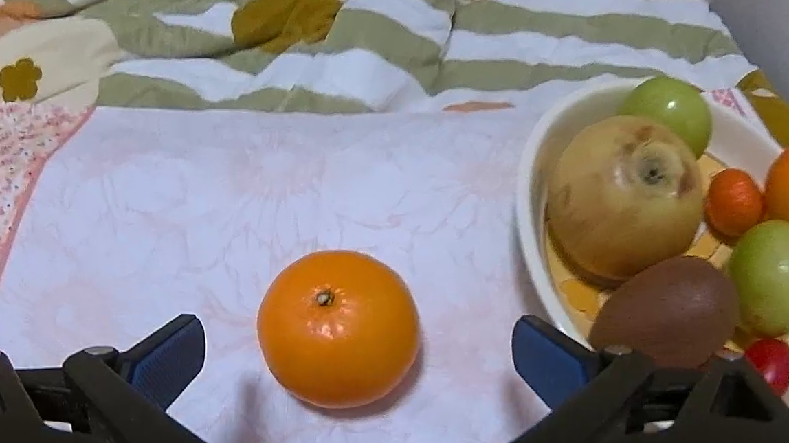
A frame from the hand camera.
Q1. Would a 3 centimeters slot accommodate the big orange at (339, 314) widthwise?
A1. no

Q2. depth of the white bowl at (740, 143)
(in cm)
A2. 24.1 centimeters

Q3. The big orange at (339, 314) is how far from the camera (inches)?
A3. 6.5 inches

